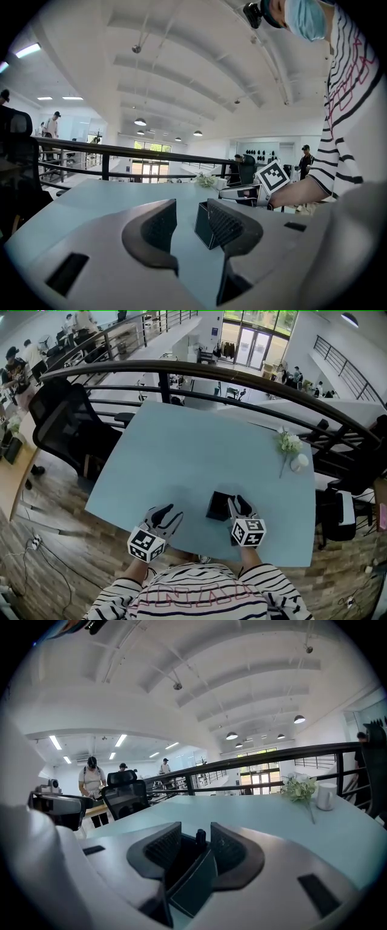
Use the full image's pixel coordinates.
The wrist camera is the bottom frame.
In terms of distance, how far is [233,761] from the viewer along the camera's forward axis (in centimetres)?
68.3

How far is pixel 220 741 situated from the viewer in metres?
6.75

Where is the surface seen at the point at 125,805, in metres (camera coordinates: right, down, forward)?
(-0.796, 0.338, 0.889)

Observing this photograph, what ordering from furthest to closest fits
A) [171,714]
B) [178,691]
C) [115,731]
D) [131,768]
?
[131,768]
[171,714]
[178,691]
[115,731]

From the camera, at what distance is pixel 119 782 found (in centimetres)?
89.9

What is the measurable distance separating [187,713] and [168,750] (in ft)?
8.75

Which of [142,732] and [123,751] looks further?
[123,751]

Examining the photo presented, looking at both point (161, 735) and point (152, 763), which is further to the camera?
point (152, 763)

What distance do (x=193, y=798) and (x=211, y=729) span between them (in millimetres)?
6004

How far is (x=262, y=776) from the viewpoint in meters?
6.71

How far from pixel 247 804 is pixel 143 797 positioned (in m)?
1.14

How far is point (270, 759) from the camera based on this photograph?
0.52 meters

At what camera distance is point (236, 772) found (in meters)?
7.92

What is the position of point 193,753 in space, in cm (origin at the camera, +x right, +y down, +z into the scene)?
(-1.8, -143.9, 562.6)

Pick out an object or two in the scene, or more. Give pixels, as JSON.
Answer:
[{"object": "pen", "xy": [199, 836]}]

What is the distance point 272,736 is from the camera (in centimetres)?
491.2

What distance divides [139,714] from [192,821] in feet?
9.98

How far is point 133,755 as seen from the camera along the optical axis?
527.7cm
